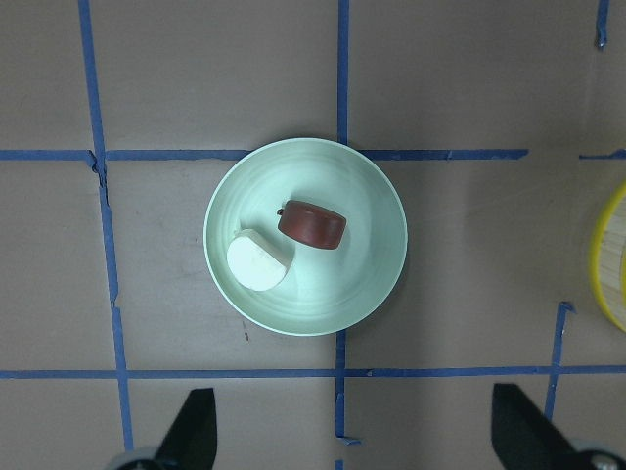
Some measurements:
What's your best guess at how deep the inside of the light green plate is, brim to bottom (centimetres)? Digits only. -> 2.1
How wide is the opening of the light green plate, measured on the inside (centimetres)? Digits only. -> 19.3
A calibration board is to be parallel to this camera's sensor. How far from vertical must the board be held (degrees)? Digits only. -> 77
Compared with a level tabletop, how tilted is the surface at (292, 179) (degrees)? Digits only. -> 3
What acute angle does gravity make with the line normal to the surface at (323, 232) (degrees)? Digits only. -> 14
